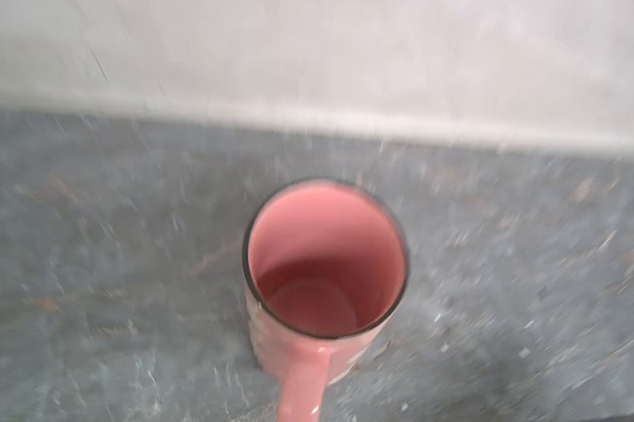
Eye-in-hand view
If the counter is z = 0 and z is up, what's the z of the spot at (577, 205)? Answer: Roughly 0.0 centimetres.
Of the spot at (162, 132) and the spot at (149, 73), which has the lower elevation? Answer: The spot at (162, 132).
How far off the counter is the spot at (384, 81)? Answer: Roughly 4.0 centimetres.
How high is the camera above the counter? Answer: Roughly 28.7 centimetres.
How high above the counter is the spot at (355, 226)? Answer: Roughly 10.3 centimetres.
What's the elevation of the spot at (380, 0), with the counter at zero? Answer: Roughly 11.4 centimetres.
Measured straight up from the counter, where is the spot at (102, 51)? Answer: Roughly 3.8 centimetres.
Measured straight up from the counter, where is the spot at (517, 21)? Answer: Roughly 11.6 centimetres.
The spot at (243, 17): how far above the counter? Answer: Roughly 8.3 centimetres.
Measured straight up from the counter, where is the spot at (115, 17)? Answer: Roughly 6.8 centimetres.
